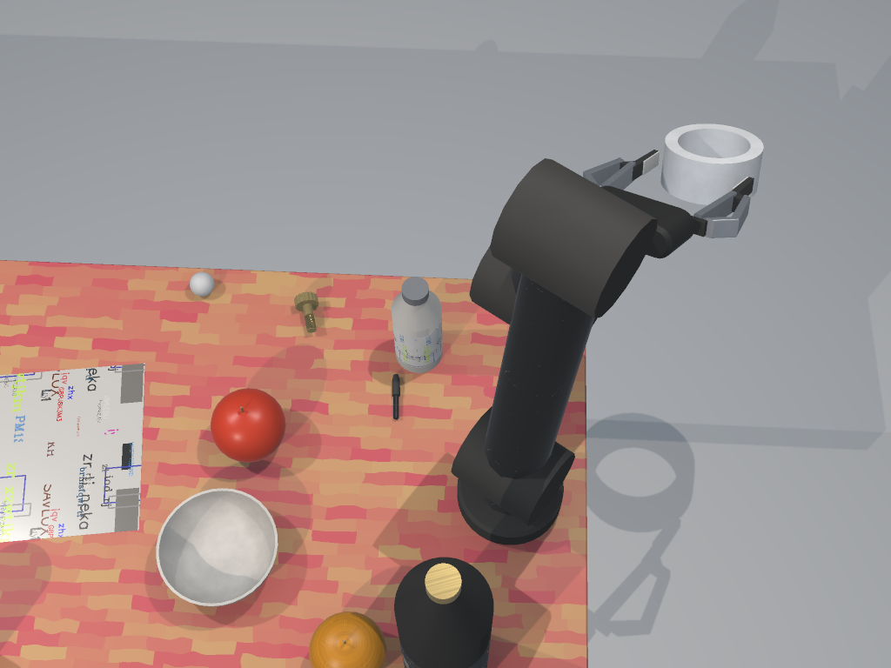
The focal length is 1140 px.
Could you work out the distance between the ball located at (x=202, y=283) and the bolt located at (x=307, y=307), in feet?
0.4
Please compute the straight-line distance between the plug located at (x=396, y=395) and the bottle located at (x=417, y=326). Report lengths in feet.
0.4
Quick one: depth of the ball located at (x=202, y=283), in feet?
4.6
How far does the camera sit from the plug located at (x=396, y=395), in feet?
4.4
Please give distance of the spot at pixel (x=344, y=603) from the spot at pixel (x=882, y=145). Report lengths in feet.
5.2
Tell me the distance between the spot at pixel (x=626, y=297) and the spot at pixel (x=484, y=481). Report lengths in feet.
3.3
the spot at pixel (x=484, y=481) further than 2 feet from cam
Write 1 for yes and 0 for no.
1
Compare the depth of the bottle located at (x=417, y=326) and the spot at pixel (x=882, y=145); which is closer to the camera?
bottle located at (x=417, y=326)
